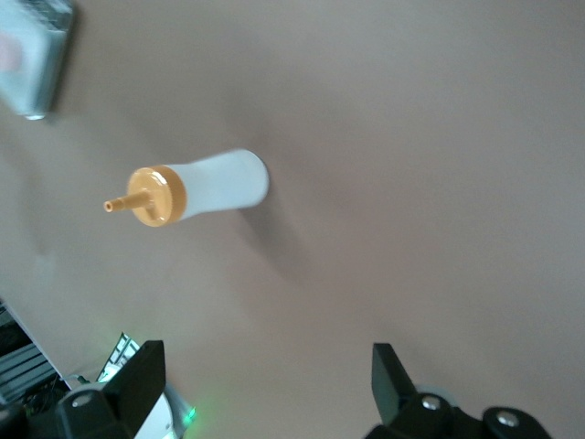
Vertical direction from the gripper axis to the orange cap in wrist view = up
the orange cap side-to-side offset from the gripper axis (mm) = 105 left
